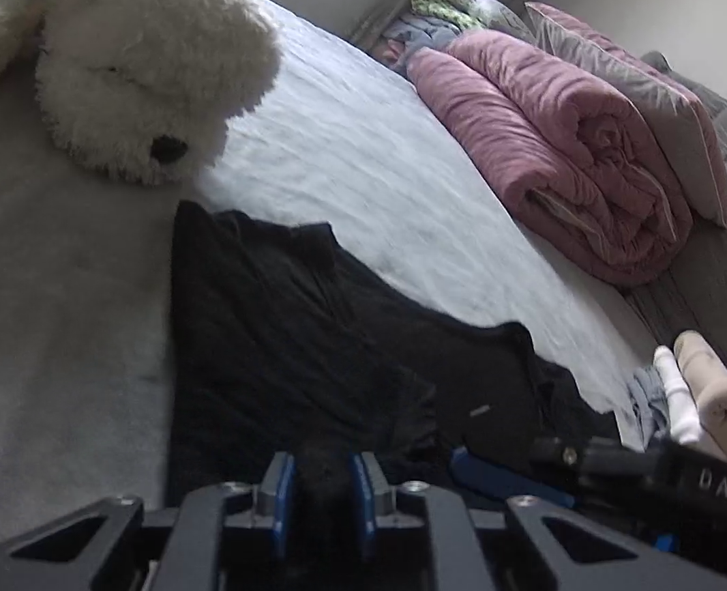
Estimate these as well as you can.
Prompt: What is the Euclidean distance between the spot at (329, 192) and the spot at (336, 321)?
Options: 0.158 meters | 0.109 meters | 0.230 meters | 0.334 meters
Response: 0.158 meters

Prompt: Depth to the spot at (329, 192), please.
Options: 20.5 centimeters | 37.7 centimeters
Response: 37.7 centimeters

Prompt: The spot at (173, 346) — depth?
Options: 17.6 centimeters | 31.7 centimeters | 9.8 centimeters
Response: 17.6 centimeters

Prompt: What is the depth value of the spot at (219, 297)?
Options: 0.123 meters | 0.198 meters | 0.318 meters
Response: 0.198 meters

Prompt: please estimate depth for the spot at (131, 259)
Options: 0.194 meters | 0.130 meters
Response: 0.194 meters

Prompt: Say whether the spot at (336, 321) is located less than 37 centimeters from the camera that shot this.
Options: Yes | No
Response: Yes

